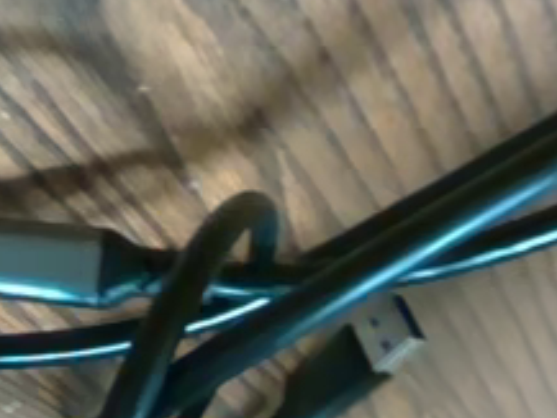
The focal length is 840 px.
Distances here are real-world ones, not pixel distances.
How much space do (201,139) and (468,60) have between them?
0.05 meters

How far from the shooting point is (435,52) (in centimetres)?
15.1

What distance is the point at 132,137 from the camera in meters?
0.12

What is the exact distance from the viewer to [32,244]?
0.374 ft

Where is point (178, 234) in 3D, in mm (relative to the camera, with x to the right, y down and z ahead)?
(-18, 4, 145)

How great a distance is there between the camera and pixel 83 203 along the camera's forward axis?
128 millimetres

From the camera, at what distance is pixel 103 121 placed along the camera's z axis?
4.71 inches

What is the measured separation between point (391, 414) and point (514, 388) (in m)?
0.06

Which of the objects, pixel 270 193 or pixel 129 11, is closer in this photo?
pixel 129 11

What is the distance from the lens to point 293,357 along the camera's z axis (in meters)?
0.20

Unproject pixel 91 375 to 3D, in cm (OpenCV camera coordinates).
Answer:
(-3.6, 3.2, 15.8)

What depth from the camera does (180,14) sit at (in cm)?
11.6

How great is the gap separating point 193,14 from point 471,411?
7.85 inches

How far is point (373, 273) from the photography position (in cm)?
9.9

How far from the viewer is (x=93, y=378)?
0.16 metres

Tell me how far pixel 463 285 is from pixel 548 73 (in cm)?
6.1

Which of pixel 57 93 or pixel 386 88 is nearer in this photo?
pixel 57 93

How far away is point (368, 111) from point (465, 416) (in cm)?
15.7

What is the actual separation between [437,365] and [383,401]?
0.057ft

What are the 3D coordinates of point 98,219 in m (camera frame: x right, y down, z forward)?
(-0.029, 0.002, 0.132)
